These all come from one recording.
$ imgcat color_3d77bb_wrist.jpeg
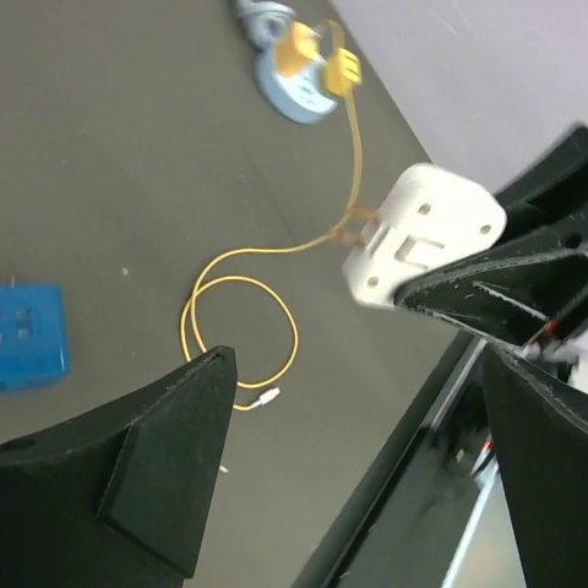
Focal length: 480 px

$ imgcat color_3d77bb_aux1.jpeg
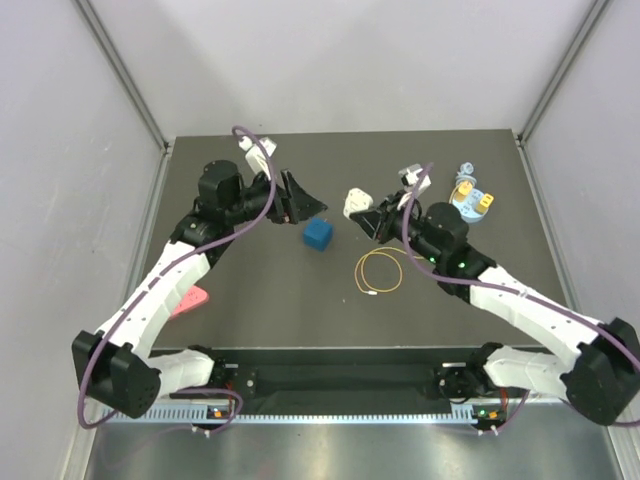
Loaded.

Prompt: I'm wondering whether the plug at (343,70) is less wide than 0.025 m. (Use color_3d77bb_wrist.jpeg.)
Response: No

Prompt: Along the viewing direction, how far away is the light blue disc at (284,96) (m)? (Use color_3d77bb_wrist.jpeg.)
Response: 0.56 m

